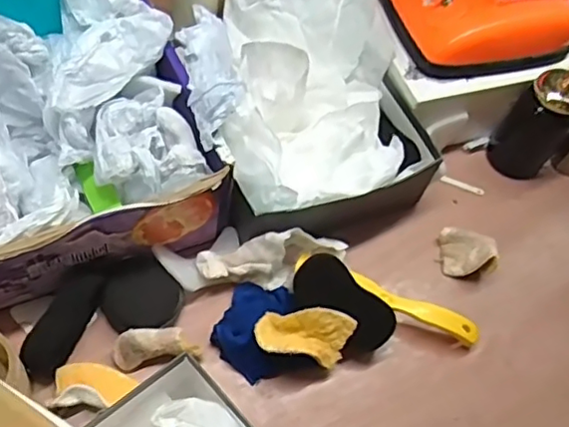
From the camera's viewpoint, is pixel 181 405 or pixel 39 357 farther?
pixel 39 357

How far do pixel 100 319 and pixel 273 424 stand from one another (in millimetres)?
236

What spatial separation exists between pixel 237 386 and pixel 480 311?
317mm

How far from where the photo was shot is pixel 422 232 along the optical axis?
2.710 ft

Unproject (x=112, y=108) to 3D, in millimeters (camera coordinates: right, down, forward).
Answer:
(-197, -116, 688)

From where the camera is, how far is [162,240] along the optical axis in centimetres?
71.1

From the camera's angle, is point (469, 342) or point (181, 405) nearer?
point (181, 405)

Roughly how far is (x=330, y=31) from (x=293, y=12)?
5.6 centimetres

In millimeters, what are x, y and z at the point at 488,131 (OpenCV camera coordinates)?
(283, -111, 929)

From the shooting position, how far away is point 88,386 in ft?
2.030

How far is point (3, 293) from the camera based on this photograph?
25.81 inches

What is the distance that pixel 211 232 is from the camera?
0.746 m

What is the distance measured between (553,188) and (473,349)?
0.932 feet

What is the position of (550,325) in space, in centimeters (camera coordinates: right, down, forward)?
(32.3, 14.3, 78.9)

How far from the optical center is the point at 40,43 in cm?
70.1

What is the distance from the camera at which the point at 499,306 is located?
2.593 ft

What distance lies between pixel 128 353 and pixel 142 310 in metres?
0.055

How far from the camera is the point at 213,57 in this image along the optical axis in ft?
2.359

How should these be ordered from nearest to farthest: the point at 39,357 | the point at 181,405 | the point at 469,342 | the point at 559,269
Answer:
1. the point at 181,405
2. the point at 39,357
3. the point at 469,342
4. the point at 559,269

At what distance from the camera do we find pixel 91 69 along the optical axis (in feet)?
2.215

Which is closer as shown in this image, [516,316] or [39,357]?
[39,357]

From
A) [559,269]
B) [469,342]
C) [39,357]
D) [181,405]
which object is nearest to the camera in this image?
[181,405]

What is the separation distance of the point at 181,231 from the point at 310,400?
24.5 centimetres
